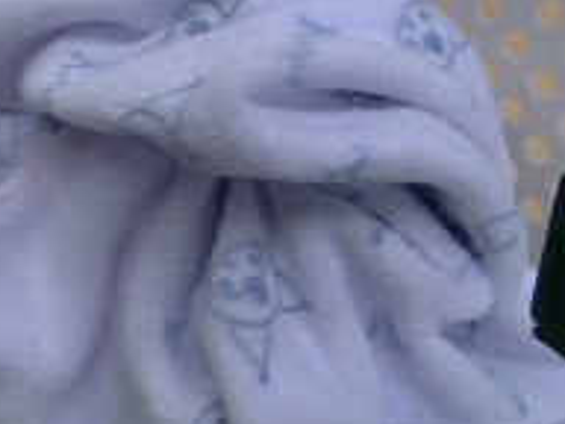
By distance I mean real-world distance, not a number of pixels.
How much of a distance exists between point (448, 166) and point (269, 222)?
39 mm

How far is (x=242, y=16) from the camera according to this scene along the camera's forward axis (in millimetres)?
156

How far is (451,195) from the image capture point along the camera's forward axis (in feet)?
0.480

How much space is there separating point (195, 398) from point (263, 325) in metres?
0.022

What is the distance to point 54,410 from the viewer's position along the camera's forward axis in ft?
0.493

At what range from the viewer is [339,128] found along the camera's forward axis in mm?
136

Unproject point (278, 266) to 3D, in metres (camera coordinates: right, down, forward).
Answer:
(-0.002, 0.012, 0.145)

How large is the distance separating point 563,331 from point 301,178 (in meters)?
0.058

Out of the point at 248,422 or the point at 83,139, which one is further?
the point at 83,139

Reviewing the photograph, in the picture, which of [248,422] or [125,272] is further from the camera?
[125,272]

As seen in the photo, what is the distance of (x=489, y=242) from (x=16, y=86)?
13.0cm

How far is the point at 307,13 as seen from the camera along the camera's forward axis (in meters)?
0.142

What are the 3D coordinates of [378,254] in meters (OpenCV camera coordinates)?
(0.020, 0.009, 0.145)

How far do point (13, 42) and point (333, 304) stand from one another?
10.8 cm

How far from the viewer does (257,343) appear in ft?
0.450

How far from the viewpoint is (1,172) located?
17.6 cm

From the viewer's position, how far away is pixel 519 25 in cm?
21.0

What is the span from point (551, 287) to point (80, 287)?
103 mm

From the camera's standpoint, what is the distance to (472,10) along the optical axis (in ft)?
0.730

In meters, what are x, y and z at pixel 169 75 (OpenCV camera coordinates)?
(-0.025, -0.030, 0.136)
